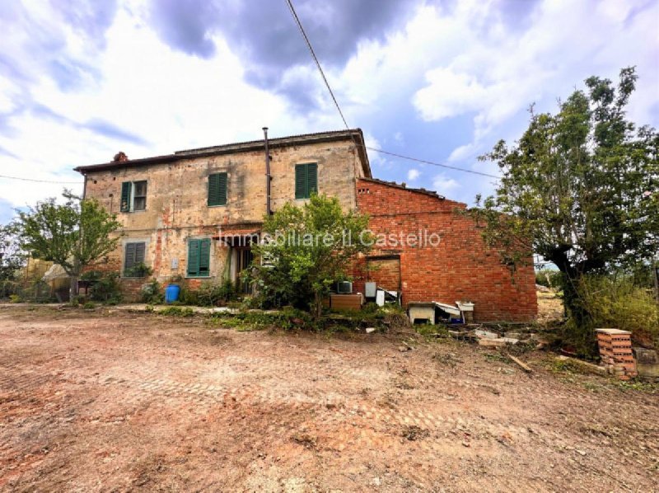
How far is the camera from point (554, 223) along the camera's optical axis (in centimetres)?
551

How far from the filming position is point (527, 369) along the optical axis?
175 inches

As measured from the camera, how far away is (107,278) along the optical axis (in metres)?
11.0

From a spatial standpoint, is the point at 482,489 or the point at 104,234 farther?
the point at 104,234

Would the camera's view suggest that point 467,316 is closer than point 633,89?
No

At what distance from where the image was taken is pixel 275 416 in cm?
281

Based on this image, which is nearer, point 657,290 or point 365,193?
point 657,290

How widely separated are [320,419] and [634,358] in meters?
4.84

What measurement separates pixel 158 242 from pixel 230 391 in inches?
385

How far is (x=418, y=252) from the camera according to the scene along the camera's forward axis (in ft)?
28.8

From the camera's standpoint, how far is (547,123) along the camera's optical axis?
5832 mm

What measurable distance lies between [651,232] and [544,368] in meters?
3.02

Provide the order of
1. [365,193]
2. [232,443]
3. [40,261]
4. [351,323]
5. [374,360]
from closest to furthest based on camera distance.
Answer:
[232,443]
[374,360]
[351,323]
[365,193]
[40,261]

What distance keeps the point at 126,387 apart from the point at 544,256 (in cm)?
759

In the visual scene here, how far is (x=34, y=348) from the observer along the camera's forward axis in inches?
195

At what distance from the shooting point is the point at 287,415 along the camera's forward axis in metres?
2.83

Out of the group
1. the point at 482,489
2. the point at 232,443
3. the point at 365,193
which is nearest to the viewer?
the point at 482,489

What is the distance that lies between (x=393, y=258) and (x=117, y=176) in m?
11.9

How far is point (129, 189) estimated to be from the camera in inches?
463

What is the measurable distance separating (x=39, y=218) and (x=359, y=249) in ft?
34.5

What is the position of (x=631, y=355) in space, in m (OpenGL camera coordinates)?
(4.50, -1.63, -4.20)

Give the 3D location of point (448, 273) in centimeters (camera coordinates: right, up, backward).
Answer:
(357, -80, -846)

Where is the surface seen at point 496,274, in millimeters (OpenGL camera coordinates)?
(4788, -792, -8094)
